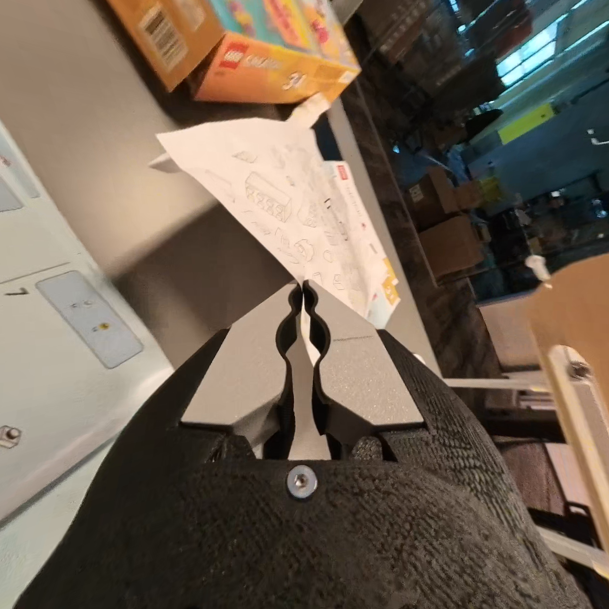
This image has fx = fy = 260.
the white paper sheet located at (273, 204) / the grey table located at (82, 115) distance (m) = 0.14
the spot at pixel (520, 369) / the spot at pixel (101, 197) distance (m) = 4.41
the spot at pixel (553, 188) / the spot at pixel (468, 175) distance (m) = 1.20
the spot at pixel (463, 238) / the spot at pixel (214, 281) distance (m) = 2.67
